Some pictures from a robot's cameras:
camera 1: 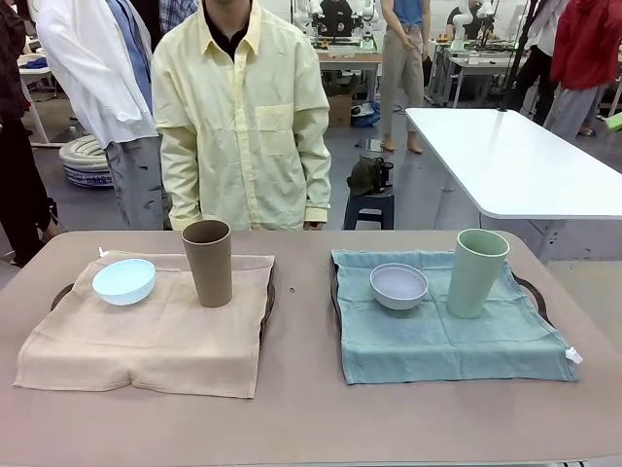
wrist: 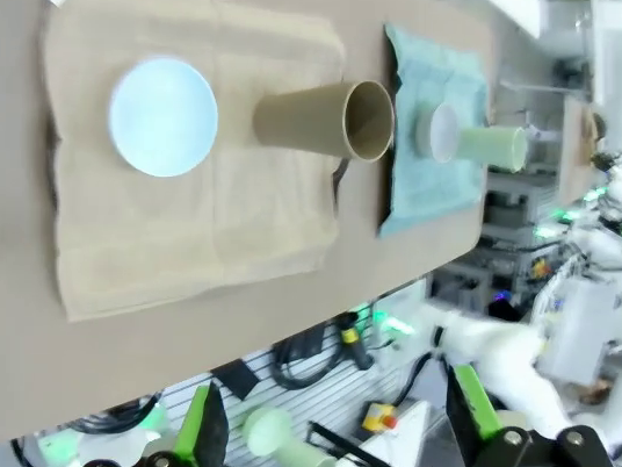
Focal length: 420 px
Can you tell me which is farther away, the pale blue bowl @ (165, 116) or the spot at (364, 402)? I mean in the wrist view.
spot at (364, 402)

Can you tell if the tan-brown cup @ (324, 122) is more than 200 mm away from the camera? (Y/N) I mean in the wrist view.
Y

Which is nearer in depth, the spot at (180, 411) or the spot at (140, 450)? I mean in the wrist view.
spot at (140, 450)

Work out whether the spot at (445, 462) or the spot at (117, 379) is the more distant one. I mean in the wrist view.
spot at (445, 462)

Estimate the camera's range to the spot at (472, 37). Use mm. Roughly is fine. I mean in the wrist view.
893

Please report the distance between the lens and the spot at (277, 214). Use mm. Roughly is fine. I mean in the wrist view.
572

